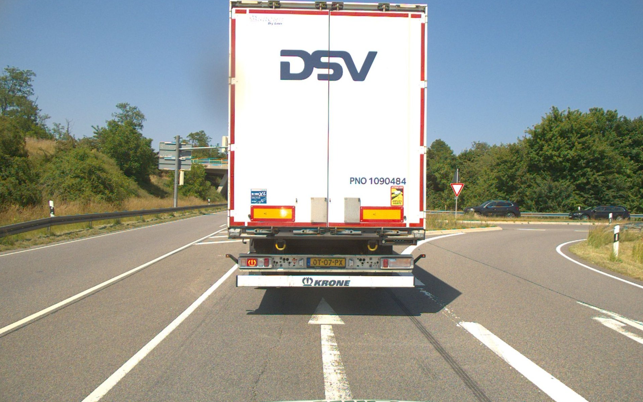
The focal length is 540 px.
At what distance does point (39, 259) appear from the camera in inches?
535

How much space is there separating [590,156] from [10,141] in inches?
1882

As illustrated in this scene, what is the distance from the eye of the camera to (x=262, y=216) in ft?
22.7

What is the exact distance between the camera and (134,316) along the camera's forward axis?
23.4 ft

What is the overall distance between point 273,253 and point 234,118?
8.46ft

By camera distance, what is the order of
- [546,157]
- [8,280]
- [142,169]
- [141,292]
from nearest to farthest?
1. [141,292]
2. [8,280]
3. [546,157]
4. [142,169]

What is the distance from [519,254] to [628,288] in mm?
6340

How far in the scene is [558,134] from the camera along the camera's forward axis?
51502mm

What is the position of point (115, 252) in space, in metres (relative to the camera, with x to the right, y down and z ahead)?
(-5.74, 1.36, 15.24)

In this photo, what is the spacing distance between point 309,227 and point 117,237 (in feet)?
51.7

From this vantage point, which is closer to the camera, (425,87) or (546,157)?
(425,87)

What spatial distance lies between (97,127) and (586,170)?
2388 inches

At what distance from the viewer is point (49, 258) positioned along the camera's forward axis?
44.6 feet

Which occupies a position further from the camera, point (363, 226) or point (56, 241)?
point (56, 241)

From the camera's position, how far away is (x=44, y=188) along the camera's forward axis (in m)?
33.4

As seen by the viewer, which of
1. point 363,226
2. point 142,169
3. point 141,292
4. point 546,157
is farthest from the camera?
point 142,169

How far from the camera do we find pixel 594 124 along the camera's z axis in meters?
53.5

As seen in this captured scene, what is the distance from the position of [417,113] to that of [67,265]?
891cm

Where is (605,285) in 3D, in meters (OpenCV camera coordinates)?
(5.61, 1.58, 10.72)

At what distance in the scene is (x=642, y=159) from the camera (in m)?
51.3

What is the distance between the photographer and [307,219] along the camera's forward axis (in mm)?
7349

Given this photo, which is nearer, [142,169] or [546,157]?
[546,157]

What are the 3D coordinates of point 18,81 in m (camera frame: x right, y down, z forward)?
(-42.96, -16.22, 77.60)
